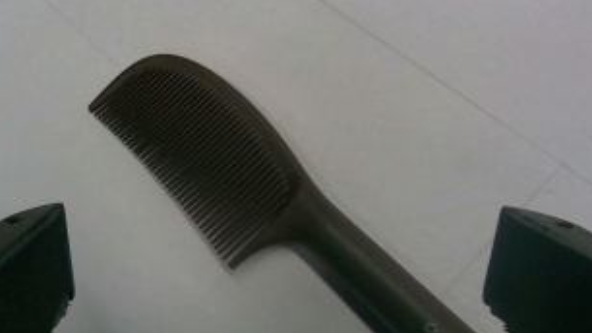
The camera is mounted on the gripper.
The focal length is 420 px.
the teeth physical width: 4.5 centimeters
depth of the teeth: 18.4 centimeters
